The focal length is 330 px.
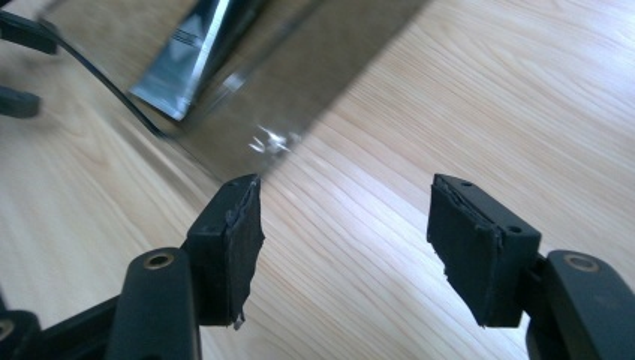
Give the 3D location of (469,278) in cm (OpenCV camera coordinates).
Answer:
(3.8, 2.4, 8.0)

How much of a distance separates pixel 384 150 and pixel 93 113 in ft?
0.770

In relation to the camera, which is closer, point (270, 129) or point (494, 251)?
point (494, 251)

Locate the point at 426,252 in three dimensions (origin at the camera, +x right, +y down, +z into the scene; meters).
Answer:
(0.057, 0.038, 0.170)

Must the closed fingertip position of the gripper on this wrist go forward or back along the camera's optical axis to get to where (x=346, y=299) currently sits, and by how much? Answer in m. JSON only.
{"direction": "forward", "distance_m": 0.056}

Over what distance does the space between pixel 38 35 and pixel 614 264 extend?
1.408 ft

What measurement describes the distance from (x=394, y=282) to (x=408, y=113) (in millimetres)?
104

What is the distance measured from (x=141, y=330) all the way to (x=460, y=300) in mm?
150

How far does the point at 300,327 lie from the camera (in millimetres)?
167

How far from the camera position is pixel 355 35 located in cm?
24.2

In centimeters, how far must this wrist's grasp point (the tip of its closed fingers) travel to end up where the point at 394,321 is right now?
8.5

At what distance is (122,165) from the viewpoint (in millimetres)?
234

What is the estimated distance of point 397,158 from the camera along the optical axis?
195 mm

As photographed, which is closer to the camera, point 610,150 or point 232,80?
point 610,150

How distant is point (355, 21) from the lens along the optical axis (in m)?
0.248

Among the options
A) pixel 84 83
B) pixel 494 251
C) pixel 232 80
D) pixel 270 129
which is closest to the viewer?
pixel 494 251

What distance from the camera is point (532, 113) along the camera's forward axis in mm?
190

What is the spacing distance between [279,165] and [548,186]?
0.152m

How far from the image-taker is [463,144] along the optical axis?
0.190 metres

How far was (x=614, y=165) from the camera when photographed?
0.556 ft

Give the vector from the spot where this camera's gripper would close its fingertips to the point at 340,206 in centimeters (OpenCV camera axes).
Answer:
(0.5, 0.9, 7.7)

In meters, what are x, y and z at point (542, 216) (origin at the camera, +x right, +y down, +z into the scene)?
(0.116, 0.019, 0.166)

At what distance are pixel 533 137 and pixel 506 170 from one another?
2.7 cm

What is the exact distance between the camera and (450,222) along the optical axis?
3.50 inches

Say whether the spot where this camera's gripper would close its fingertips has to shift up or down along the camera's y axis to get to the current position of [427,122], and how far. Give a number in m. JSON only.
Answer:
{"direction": "up", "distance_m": 0.042}

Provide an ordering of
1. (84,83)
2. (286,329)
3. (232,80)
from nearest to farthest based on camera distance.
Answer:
(286,329) → (232,80) → (84,83)

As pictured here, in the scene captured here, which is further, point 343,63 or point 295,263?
point 343,63
